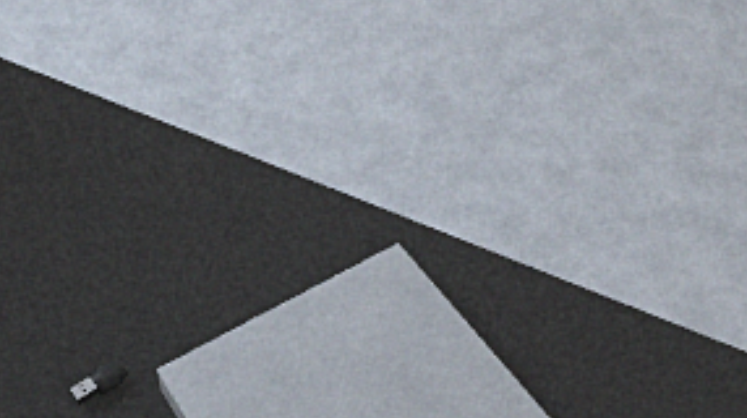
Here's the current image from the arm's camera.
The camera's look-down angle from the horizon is 50°.
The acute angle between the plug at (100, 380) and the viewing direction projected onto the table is 48°.
